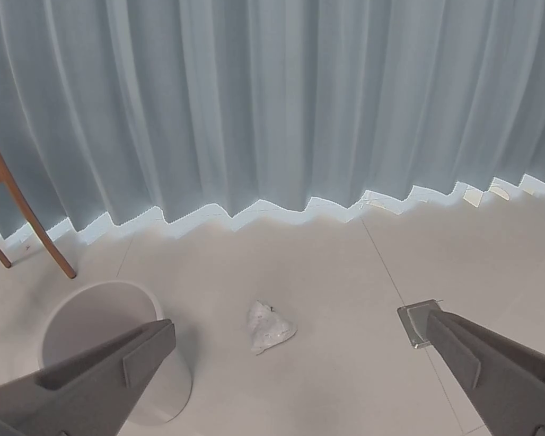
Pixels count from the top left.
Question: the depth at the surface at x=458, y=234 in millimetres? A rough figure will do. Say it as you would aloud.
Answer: seven hundred ninety-eight millimetres

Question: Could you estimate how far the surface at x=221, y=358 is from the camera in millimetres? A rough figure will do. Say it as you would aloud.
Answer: five hundred eighty millimetres

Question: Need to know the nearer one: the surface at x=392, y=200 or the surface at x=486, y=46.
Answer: the surface at x=486, y=46

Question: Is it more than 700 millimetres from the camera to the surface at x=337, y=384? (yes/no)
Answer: no

